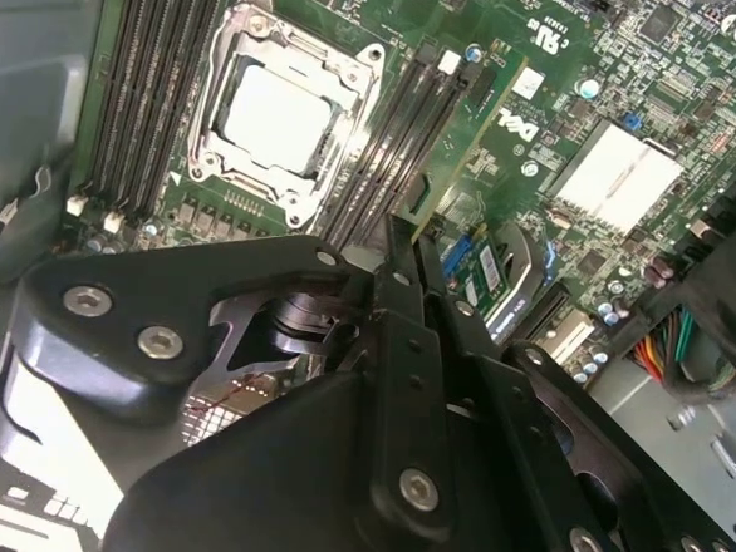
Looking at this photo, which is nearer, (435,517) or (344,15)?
(435,517)

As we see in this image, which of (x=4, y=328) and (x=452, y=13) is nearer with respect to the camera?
(x=452, y=13)

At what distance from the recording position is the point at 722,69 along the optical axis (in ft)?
0.714

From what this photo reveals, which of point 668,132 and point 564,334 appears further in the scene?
point 564,334

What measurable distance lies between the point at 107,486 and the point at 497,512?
0.184 ft

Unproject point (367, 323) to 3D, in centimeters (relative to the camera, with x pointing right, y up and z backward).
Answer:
(0.0, -1.0, -11.0)

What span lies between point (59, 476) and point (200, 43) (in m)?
0.205

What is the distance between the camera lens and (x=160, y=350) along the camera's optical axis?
7.2 cm

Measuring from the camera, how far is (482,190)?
25.4 centimetres

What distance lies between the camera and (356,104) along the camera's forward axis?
23.3 centimetres

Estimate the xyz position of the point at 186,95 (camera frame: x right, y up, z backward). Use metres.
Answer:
(-0.088, 0.087, -0.239)

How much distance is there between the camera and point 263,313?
0.112 metres

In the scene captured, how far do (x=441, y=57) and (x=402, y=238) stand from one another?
10.2 cm

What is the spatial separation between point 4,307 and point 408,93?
227 mm

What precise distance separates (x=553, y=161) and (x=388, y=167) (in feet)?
0.266

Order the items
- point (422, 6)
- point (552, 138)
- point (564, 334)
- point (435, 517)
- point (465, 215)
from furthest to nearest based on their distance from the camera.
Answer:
point (564, 334)
point (465, 215)
point (552, 138)
point (422, 6)
point (435, 517)

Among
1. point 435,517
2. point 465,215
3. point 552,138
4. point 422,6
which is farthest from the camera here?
point 465,215

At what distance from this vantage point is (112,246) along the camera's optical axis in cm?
27.9

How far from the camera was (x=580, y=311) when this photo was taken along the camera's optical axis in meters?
0.283

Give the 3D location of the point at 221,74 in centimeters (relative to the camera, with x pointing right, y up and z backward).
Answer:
(-6.8, 9.4, -22.9)

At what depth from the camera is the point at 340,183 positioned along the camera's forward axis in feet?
0.841

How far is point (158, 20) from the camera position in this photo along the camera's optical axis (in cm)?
22.1

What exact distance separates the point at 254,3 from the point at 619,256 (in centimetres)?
22.2
